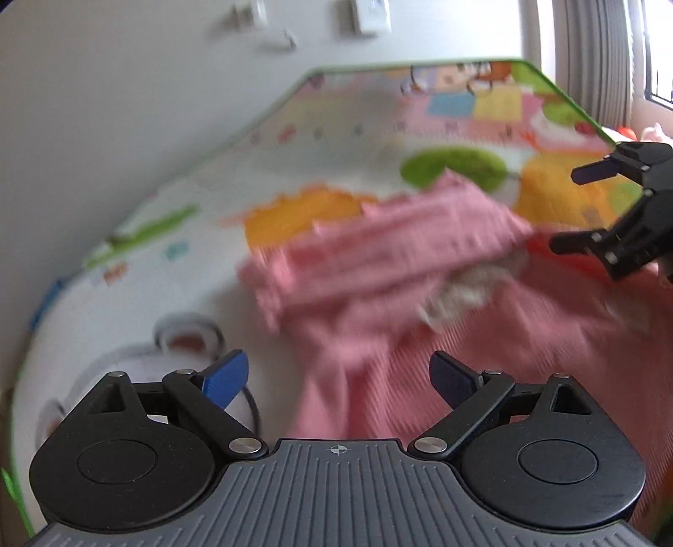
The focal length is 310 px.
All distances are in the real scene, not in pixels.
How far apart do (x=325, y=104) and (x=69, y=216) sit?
757 mm

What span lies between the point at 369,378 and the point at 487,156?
1.308 ft

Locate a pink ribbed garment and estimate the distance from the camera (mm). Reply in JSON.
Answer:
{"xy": [378, 269], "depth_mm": 230}

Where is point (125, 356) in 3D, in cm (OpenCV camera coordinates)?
(-18.6, 6.7, 22.5)

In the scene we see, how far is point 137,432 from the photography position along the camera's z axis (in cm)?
5.7

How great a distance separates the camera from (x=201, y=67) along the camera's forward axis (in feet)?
2.110

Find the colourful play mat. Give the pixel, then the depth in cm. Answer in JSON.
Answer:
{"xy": [294, 139], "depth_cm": 67.2}

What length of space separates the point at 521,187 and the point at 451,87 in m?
0.355

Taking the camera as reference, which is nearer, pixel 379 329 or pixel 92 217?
pixel 379 329

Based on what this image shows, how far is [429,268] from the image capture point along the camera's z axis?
0.746ft

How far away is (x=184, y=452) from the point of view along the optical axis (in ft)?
0.181

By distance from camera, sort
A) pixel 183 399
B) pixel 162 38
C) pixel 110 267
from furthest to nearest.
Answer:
1. pixel 162 38
2. pixel 110 267
3. pixel 183 399

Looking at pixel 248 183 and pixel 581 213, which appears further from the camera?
pixel 248 183

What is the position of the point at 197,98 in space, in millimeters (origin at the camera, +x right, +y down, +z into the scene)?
(-379, -488, 685)

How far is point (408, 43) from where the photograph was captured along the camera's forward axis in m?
0.878

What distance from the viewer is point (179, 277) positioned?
30.8cm

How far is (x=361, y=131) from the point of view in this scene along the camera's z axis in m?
0.588

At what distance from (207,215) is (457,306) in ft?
1.511

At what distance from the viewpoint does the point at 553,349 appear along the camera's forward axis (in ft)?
0.563
